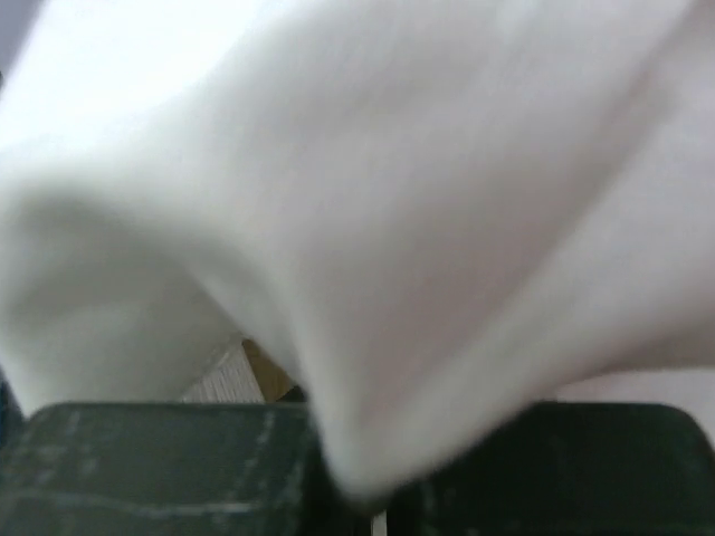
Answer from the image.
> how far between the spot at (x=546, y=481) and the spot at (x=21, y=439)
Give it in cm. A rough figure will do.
4
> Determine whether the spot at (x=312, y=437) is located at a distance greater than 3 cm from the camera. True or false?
true
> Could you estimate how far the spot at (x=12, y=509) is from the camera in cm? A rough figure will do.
3
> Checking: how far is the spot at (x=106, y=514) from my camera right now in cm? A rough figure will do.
3
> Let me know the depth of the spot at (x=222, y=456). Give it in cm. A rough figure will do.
3
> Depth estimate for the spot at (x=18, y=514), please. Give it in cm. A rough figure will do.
3
